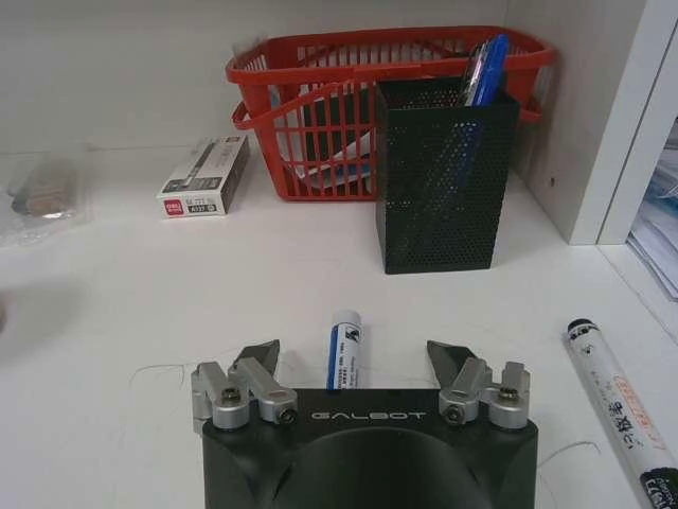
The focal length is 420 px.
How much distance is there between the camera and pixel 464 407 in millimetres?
121

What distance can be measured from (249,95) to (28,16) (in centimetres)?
32.5

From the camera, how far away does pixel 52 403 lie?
0.692 ft

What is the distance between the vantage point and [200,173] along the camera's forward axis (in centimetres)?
38.5

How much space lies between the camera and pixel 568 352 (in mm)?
218

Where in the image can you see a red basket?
[370, 118]

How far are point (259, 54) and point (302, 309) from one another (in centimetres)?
27.0

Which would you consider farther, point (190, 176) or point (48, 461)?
point (190, 176)

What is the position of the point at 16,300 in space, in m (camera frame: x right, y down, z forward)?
(-0.219, 0.029, 0.283)

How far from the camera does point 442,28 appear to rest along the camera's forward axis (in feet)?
1.353

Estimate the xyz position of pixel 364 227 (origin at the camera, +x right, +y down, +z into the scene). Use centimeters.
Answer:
(2.5, -2.4, 33.2)

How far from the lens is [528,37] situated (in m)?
0.342

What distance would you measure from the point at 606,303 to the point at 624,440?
0.100 m

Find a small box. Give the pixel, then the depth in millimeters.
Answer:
(202, 174), 383 millimeters

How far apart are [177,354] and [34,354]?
8.7cm

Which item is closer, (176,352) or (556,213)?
(176,352)

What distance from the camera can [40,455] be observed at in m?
0.188

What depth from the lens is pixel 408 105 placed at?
0.281 m

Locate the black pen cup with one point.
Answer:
(440, 174)

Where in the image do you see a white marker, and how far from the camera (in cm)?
[620,407], 17.5 cm

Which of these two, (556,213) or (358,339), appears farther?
(556,213)
